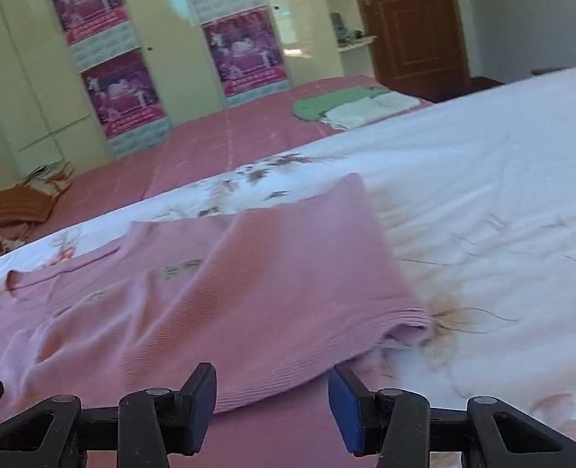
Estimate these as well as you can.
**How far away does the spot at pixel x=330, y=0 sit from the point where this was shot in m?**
About 2.52 m

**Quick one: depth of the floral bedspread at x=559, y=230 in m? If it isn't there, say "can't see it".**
About 0.24 m

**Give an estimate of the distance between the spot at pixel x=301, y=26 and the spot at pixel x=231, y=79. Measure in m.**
About 0.50 m

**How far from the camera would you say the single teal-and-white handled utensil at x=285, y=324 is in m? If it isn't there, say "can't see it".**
can't see it

